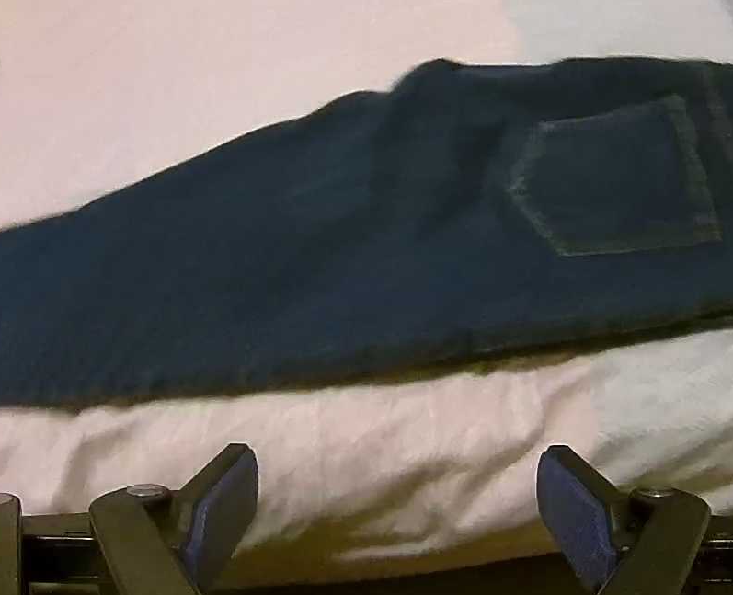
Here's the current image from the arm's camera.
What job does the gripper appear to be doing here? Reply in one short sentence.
It seems to be handling or folding a piece of clothing laid on a bed.
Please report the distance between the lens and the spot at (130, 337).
17.1 in
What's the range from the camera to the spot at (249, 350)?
16.5 in
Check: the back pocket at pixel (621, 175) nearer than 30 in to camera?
yes
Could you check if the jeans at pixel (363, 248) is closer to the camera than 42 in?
yes
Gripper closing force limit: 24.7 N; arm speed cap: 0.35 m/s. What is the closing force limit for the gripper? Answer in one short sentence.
The gripper's closing force limit is 24.7 N.
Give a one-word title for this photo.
Laundry
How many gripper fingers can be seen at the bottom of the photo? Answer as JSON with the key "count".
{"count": 2}
